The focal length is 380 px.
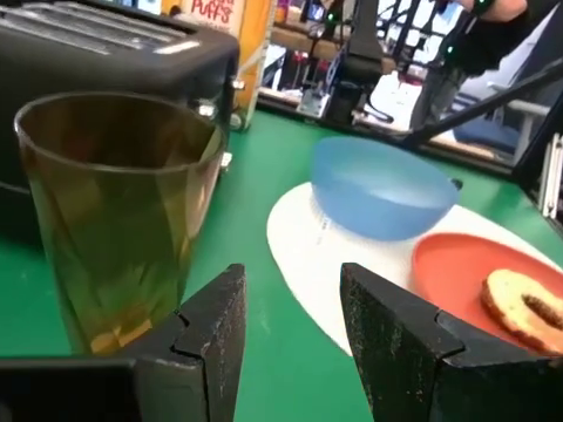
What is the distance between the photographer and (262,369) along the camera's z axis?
26.1 centimetres

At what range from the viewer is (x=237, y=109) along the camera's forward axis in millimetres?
602

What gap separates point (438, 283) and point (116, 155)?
0.320m

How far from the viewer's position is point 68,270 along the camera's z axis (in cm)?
16.5

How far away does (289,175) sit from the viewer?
52.8cm

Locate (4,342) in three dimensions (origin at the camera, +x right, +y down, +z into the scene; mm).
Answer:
(-175, 83, 226)

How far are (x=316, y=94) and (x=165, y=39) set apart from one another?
539mm

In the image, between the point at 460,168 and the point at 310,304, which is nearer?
the point at 310,304

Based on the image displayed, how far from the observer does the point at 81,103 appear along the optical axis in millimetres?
183

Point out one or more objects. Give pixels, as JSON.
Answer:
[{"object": "amber glass", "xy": [120, 211]}]

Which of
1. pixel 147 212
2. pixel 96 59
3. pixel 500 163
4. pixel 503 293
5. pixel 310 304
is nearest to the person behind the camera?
pixel 147 212

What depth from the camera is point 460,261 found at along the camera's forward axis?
0.424 metres

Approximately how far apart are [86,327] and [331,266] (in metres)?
0.240

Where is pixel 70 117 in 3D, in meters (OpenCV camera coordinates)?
(-0.104, -0.046, 0.181)

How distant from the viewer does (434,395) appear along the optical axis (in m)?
0.062

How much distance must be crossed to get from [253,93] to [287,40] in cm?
148.7

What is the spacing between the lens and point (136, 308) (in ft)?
0.585

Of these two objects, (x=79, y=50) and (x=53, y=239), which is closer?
(x=53, y=239)
